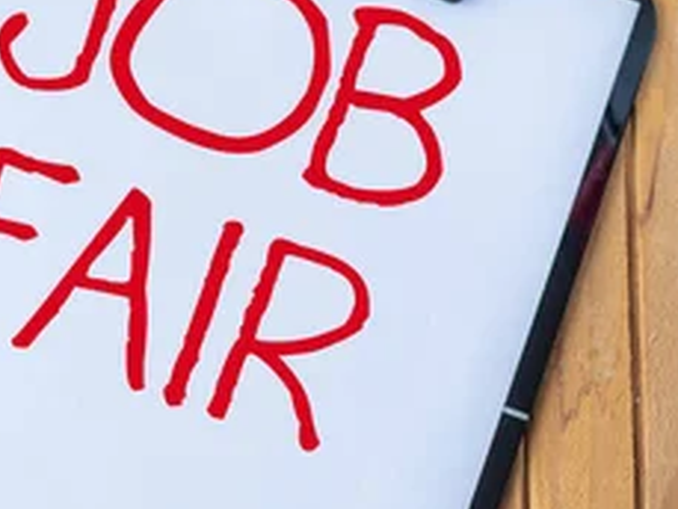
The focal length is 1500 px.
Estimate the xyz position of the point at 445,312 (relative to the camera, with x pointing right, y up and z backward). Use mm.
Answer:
(37, -21, -536)

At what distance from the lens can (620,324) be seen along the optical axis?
0.55 meters

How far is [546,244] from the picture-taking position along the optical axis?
55cm

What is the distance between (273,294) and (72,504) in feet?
0.33

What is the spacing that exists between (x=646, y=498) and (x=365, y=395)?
0.36 feet

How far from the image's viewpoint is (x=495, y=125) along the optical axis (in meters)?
0.55

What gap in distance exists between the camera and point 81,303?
0.52 m

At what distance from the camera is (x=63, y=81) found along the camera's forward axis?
54 centimetres

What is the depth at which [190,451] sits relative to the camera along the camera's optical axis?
1.70ft

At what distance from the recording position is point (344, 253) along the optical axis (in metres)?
0.53

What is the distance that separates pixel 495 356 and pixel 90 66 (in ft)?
0.58

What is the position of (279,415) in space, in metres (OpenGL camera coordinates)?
(-0.02, -0.06, -0.52)

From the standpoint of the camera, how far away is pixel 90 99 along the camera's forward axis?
0.54 m

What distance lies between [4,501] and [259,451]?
0.30 ft

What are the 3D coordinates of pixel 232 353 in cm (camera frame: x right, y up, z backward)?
(-4, -3, -52)

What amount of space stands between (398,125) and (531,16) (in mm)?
64

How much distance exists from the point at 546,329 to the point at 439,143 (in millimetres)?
76

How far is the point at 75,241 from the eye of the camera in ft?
1.73
